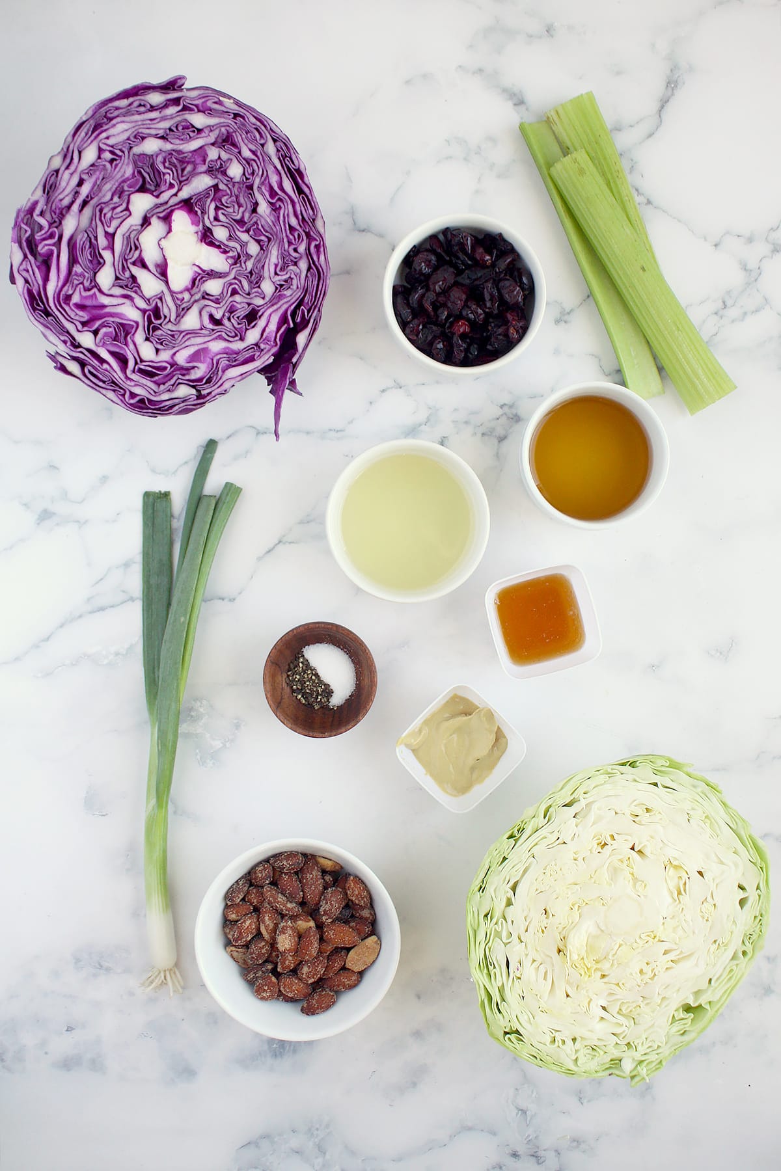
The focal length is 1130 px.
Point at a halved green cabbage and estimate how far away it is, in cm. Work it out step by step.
Position in the image: (616, 918)
Edges: (520, 1056), (710, 782)
Size in pixels = sqrt((710 - 520)^2 + (1056 - 782)^2) = 333 px
Actual size ≈ 16.3 cm
Distance from the camera = focal length * actual size / size in pixels = 1130 * 16.3 / 333 = 55.3 cm
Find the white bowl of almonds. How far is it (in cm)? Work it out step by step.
Position in the image: (297, 939)
Edges: (200, 907), (395, 972)
Size in pixels = sqrt((395 - 200)^2 + (972 - 907)^2) = 206 px
Actual size ≈ 11.0 cm
Distance from the camera = focal length * actual size / size in pixels = 1130 * 11.0 / 206 = 60.3 cm
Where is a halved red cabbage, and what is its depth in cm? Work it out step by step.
Position in the image: (172, 250)
Edges: (144, 84), (197, 408)
Size in pixels = sqrt((197 - 144)^2 + (408 - 84)^2) = 328 px
Actual size ≈ 16.0 cm
Distance from the camera = focal length * actual size / size in pixels = 1130 * 16.0 / 328 = 55.1 cm
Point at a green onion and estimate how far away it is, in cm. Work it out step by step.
Position in the image: (170, 678)
Edges: (151, 987), (212, 439)
Size in pixels = sqrt((212 - 151)^2 + (987 - 439)^2) = 551 px
Actual size ≈ 30.8 cm
Distance from the camera = focal length * actual size / size in pixels = 1130 * 30.8 / 551 = 63.2 cm
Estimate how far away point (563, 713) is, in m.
0.651
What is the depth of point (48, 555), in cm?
64.7
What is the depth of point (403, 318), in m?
0.607
